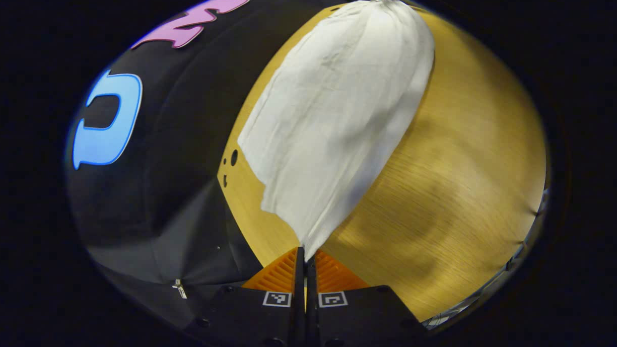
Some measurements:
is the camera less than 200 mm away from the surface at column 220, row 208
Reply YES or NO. NO
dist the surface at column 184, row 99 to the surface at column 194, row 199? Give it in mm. roughly 383 mm
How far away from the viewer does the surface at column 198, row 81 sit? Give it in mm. roughly 295 mm
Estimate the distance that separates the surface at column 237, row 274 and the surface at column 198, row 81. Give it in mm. roughly 766 mm
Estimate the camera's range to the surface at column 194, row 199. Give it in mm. roughly 464 mm
